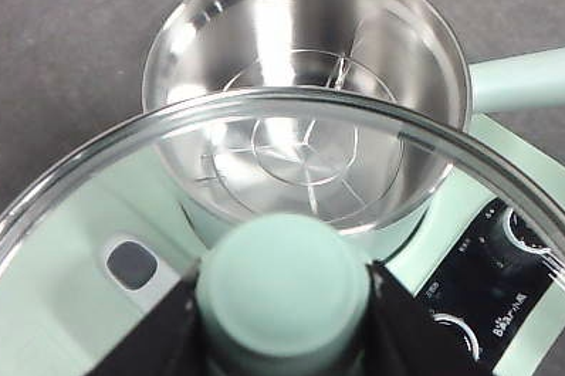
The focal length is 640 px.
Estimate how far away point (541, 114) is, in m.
0.46
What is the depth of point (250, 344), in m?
0.10
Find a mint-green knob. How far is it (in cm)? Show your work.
Position in the image: (281, 281)
Edges: (198, 286), (359, 321)
Apparent size = sqrt((359 - 198)^2 + (321 - 286)^2) = 165 px
Physical size: about 2.7 cm
Distance = focal length * physical size / apparent size = 640 * 2.7 / 165 = 10.5 cm
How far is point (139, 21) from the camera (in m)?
0.50
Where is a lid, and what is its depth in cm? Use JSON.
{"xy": [83, 256], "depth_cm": 31.9}
